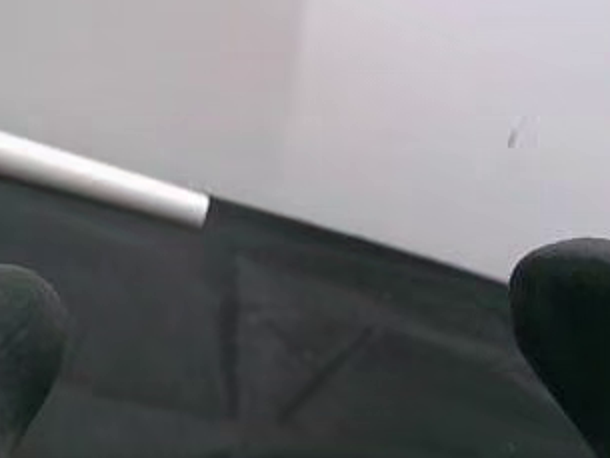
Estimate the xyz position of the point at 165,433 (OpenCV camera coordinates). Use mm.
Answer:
(-55, 79, 311)

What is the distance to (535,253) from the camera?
10.1 centimetres

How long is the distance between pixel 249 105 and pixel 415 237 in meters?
0.195

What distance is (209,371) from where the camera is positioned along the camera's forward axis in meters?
0.380

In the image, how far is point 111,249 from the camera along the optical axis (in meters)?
0.504

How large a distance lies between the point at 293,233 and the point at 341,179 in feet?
0.248

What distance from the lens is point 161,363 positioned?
14.59 inches

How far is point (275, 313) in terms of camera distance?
48.4 cm

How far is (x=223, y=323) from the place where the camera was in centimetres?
44.5

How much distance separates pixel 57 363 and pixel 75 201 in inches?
19.91

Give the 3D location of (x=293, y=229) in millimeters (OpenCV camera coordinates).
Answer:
(-12, 0, 696)

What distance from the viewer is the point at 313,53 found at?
691mm

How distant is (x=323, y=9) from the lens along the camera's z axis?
0.681 metres

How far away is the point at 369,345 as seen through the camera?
479mm

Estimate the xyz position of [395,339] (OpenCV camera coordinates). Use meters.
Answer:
(0.054, 0.067, 0.504)
